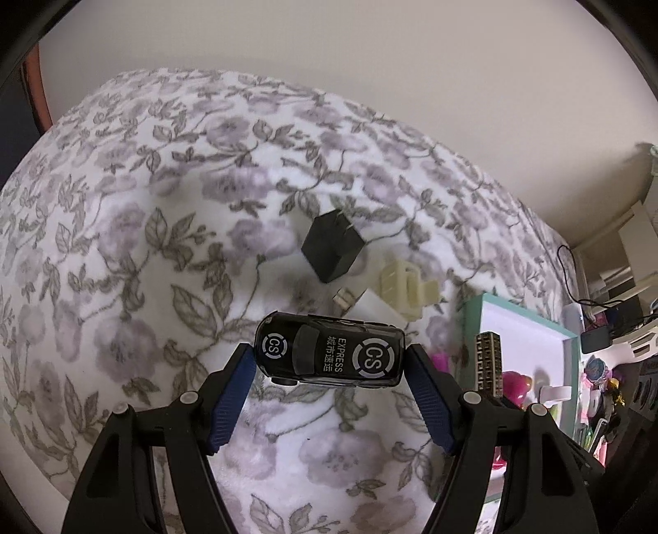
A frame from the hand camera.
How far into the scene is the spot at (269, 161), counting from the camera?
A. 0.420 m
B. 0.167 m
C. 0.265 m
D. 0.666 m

C

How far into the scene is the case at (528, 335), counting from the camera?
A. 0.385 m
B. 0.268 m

B

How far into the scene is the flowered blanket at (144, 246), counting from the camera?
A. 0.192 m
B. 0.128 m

A

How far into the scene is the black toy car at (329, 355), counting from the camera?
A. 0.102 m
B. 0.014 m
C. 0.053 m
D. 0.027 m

A

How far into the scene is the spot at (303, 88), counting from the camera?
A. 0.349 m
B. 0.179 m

A

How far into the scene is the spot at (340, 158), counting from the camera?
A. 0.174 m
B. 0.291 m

B

